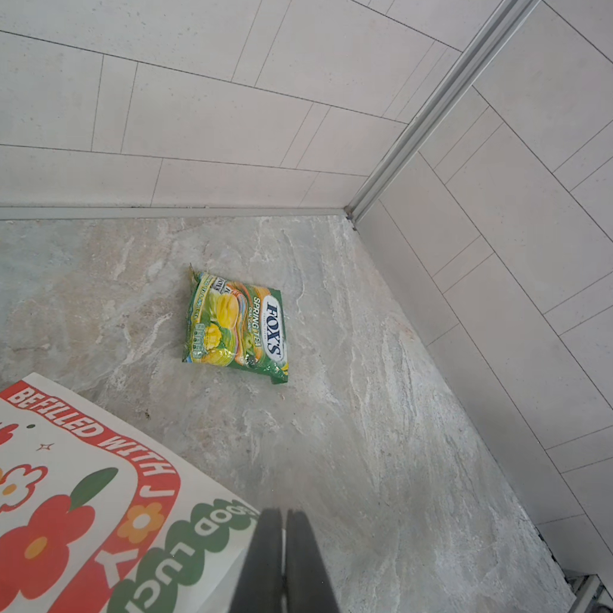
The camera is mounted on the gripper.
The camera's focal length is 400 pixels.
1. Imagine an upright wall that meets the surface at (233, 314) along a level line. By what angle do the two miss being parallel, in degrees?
81°
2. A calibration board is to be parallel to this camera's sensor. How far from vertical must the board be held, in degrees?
43°
